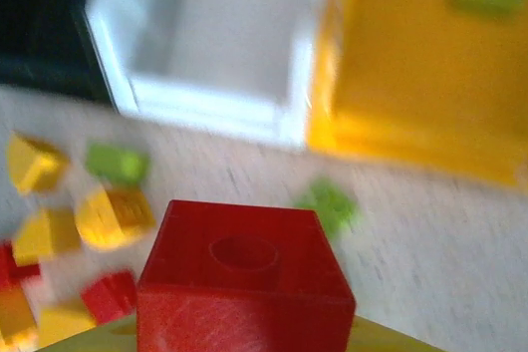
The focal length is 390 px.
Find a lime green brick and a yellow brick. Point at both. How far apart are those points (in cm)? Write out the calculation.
Lime green brick: pixel (119, 165), depth ≈ 24.7 cm
Yellow brick: pixel (37, 165), depth ≈ 26.5 cm
Gap across the image ≈ 6.1 cm
Depth gap = 26.5 − 24.7 = 1.8 cm
Straight-line distance = √(gap across the image² + depth gap²) = √(6.1² + 1.8²) = 6.4 cm
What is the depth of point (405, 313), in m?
0.225
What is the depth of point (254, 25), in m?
0.259
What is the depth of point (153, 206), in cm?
27.3
